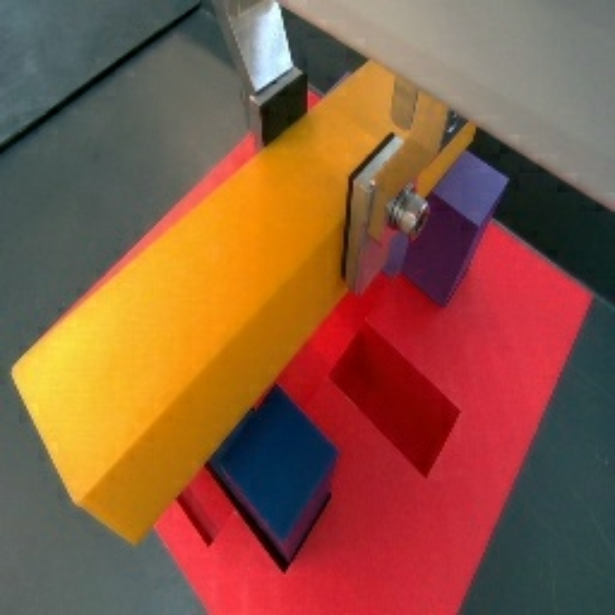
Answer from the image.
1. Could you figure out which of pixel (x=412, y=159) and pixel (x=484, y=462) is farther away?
Pixel (x=484, y=462).
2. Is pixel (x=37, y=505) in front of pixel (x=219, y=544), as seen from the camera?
No.
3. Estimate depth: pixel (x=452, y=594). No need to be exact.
16 centimetres.
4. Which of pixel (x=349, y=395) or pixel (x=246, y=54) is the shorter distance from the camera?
Pixel (x=246, y=54).
